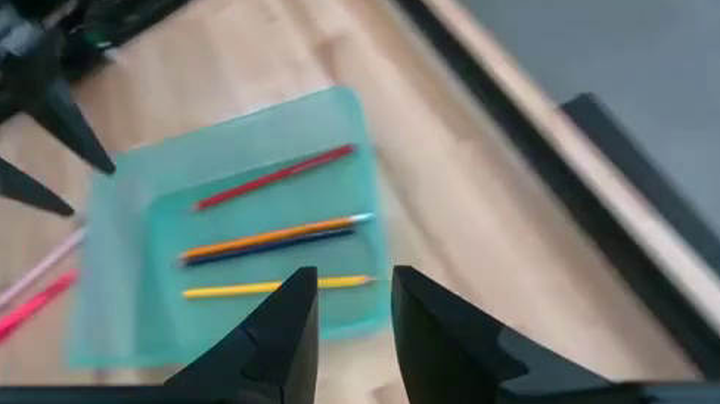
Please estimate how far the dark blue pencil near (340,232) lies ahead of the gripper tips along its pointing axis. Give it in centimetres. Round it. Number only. 27
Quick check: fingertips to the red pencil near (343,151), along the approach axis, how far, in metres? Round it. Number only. 0.33
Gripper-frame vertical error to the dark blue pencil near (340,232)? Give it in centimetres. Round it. 11 down
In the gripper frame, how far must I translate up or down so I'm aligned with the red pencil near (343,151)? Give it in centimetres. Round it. 5 down
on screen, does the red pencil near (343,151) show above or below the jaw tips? above
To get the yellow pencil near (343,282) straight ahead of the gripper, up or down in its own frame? down
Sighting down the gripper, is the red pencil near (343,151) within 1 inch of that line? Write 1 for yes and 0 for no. 0
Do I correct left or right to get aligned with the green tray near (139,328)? left
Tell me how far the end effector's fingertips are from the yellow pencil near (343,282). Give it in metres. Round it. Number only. 0.28
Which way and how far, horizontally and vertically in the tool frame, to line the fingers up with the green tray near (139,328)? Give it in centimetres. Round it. 17 left, 20 down
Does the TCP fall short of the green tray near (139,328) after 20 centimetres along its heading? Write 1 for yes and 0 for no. 1
